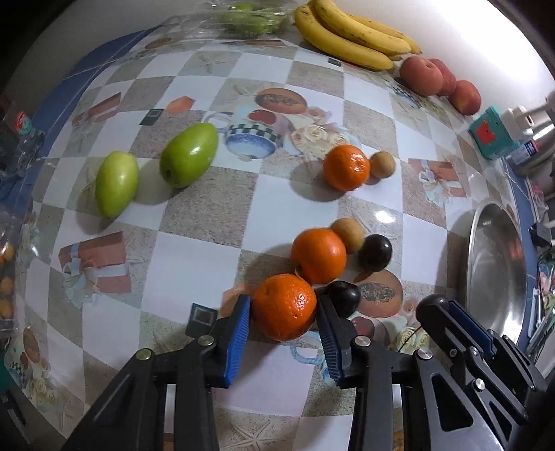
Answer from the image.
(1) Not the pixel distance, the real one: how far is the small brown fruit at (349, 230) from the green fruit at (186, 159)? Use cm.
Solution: My estimate is 12.0 cm.
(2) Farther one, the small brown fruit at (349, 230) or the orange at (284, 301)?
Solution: The farther one is the small brown fruit.
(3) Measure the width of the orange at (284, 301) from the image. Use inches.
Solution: It measures about 1.4 in.
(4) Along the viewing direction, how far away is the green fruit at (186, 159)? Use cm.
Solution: Roughly 12.3 cm.
